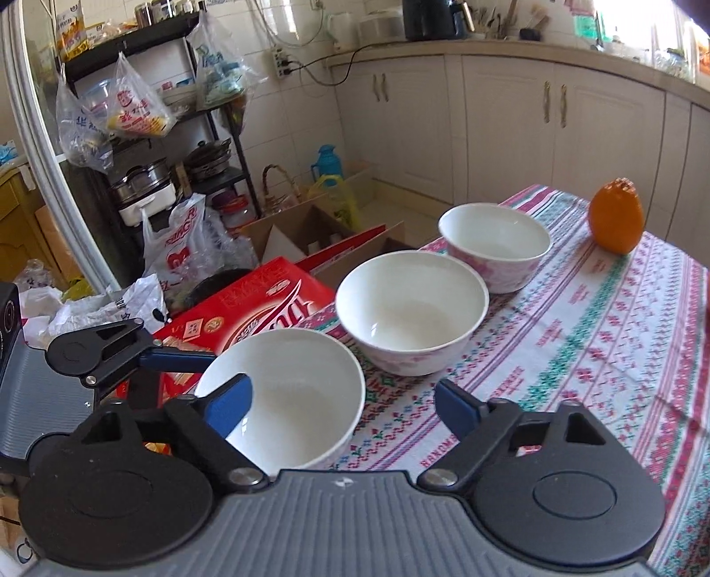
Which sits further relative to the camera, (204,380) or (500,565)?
(204,380)

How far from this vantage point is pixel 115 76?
0.72 m

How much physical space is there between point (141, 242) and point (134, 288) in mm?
629

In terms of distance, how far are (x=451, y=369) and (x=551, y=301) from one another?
13.3cm

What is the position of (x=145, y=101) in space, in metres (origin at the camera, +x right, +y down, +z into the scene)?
(-0.661, -0.677, 0.800)

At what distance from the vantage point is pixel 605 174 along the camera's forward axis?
0.73m

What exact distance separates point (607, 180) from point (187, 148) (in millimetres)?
1688

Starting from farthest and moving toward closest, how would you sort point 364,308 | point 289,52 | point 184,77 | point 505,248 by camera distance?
point 289,52
point 184,77
point 505,248
point 364,308

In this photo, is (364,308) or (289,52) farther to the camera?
(289,52)

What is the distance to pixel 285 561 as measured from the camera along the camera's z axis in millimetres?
34

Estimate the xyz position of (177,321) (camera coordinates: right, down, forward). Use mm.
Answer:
(-326, 32, 592)

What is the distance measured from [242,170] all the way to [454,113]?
88.3cm

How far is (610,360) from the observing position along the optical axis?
0.21 meters

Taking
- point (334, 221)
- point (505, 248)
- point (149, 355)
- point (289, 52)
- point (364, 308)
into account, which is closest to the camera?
point (149, 355)

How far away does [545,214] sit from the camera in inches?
15.56

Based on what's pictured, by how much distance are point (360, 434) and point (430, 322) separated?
0.362 feet

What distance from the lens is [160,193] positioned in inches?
40.51

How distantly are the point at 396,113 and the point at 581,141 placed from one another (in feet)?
2.83

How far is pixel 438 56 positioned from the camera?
38.19 inches

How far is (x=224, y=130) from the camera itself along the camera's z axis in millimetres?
1351

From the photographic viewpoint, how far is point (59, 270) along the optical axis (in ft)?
2.98

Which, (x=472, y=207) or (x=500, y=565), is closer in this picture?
(x=500, y=565)

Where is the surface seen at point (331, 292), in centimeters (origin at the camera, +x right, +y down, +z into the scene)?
(-2.1, -2.0, 55.8)
